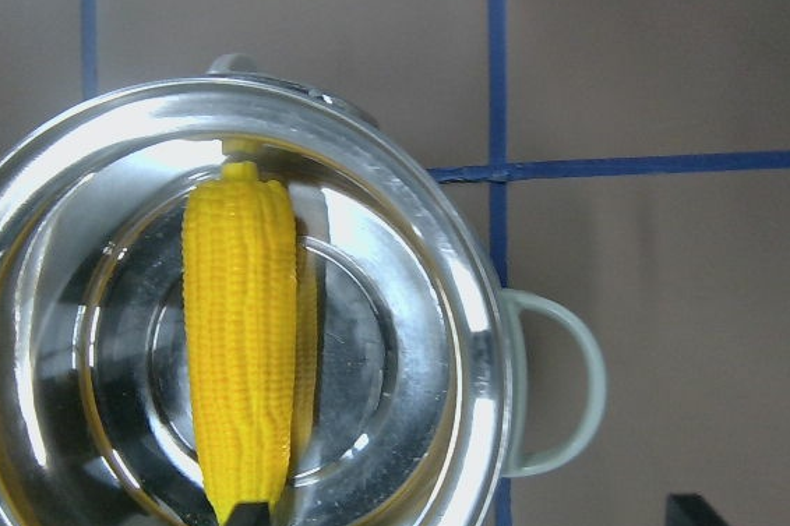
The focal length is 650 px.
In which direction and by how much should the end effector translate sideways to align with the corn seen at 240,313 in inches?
4 inches left
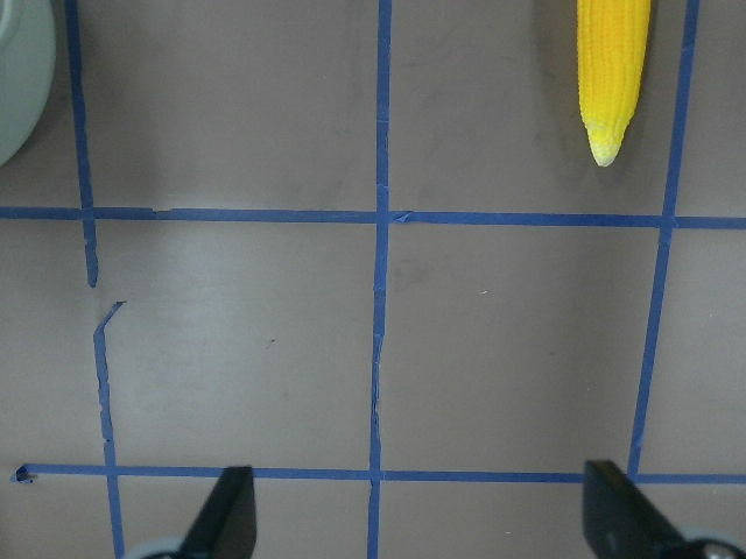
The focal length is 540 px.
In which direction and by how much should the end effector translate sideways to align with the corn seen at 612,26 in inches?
6 inches right
